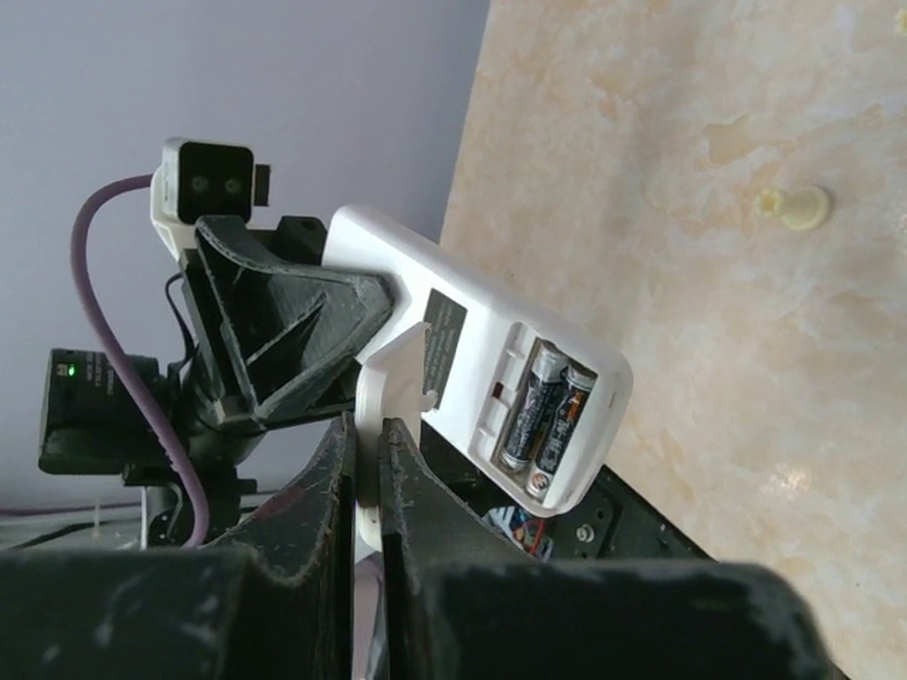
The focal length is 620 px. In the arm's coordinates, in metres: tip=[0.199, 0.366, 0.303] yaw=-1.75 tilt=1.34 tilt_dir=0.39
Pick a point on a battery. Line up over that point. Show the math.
Battery: pixel (581, 378)
Spot straight below the gripper: (544, 425)
Error right in the picture ≈ 0.013 m
Error up in the picture ≈ 0.013 m
Picture right, in the arm's axes = (cos(yaw), sin(yaw)) = (cos(-1.75), sin(-1.75)) = (-0.178, -0.984)
Picture up, in the arm's axes = (-sin(yaw), cos(yaw)) = (0.984, -0.178)
Move = error right * picture right + error up * picture up = 0.013 * (-0.178, -0.984) + 0.013 * (0.984, -0.178) = (0.010, -0.015) m
Target = tip + move = (0.199, 0.366) + (0.010, -0.015) = (0.209, 0.351) m
Length of the move = sqrt(0.010^2 + (-0.015)^2) = 0.018 m
Already lined up (within 0.02 m)? 0.018 < 0.02, so yes
